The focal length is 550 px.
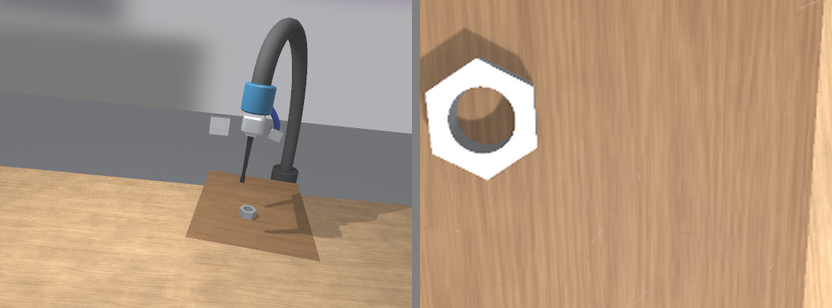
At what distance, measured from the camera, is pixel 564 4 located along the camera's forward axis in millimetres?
215

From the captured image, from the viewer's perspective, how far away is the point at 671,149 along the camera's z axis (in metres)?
0.232

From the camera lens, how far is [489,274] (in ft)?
0.758

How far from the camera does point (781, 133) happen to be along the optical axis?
23.7 centimetres

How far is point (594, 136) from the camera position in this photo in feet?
0.743

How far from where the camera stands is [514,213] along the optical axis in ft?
0.747
